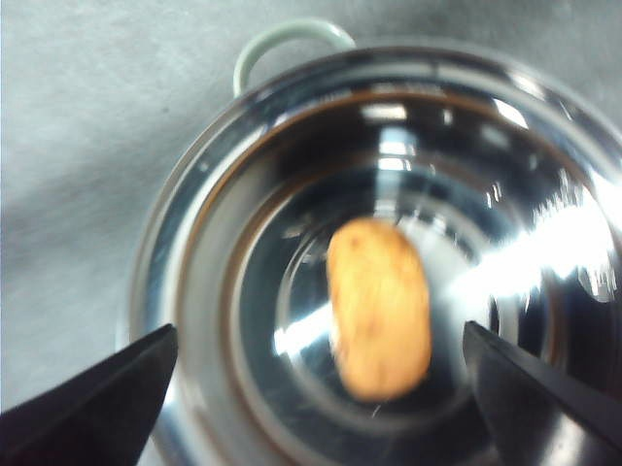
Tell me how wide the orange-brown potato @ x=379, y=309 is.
It measures about 5.1 cm.
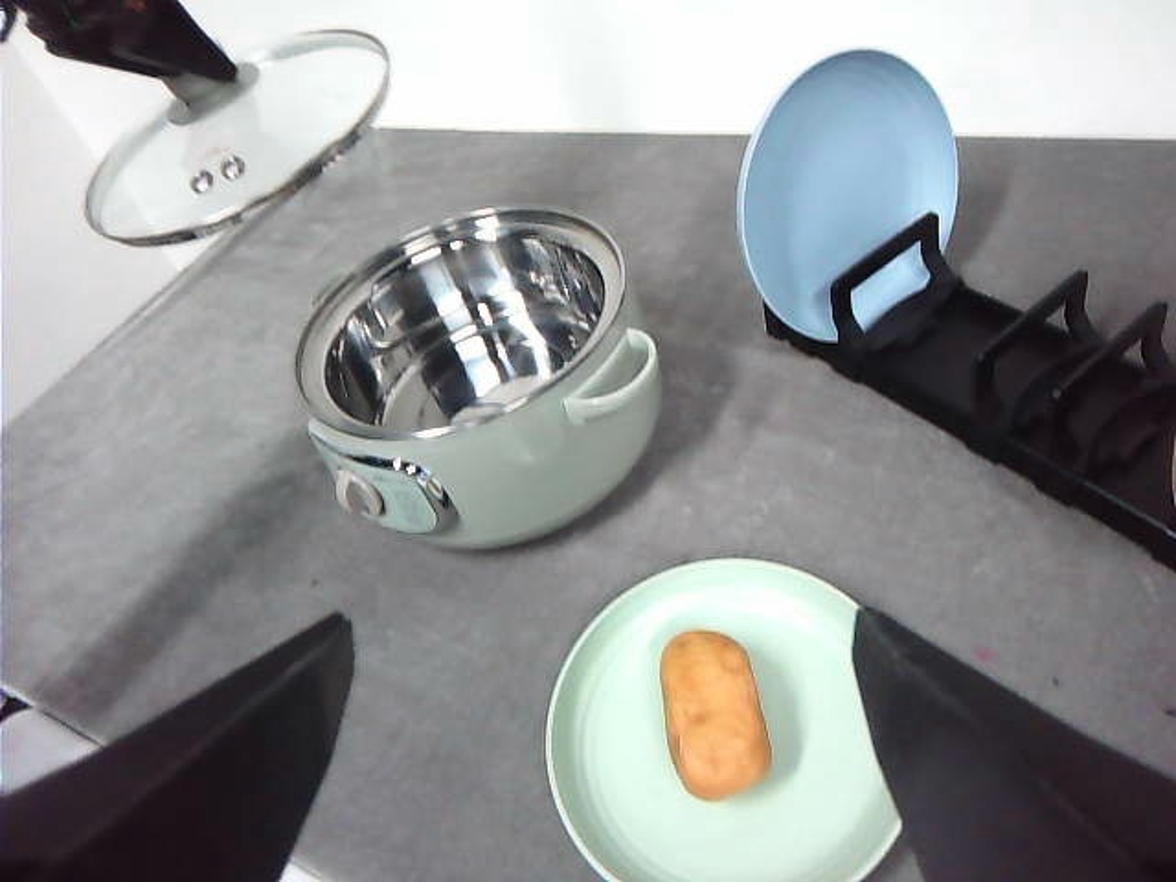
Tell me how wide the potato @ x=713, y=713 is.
It measures about 4.9 cm.
